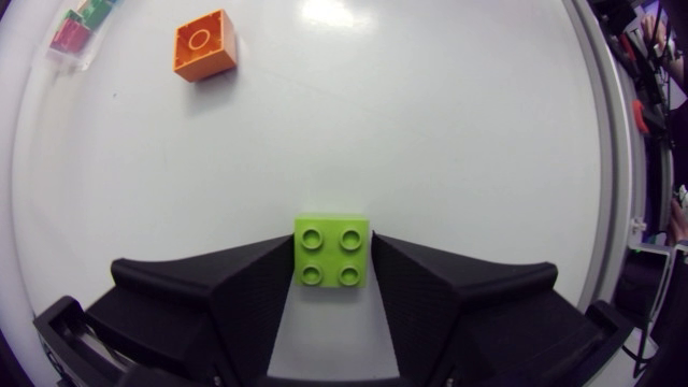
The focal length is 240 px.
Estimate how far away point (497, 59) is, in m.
0.12
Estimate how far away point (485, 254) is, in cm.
11.7
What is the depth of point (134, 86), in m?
0.12
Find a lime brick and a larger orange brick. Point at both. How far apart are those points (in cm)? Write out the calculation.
Lime brick: at (330, 234), depth ≈ 10.4 cm
Larger orange brick: at (204, 39), depth ≈ 10.6 cm
Difference across the image ≈ 12.3 cm
Depth difference = 10.6 − 10.4 = 0.2 cm
Total distance = √(difference across the image² + depth difference²) = √(12.3² + 0.2²) = 12.3 cm
